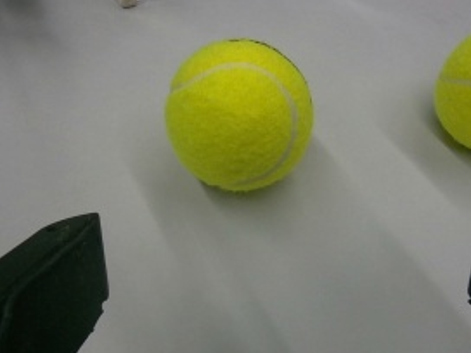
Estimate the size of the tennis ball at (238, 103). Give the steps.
Actual size ~ 6.0 cm
Edge pixels: (238, 40), (238, 189)
Size in pixels = 189 - 40 = 149 px
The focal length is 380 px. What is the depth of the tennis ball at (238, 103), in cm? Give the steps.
Distance = focal length * actual size / size in pixels = 380 * 6.0 / 149 = 15.3 cm
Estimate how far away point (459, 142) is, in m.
0.208
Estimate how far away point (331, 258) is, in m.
0.175
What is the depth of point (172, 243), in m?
0.174
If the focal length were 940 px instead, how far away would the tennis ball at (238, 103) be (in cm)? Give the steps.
Distance = focal length * actual size / size in pixels = 940 * 6.0 / 149 = 37.9 cm
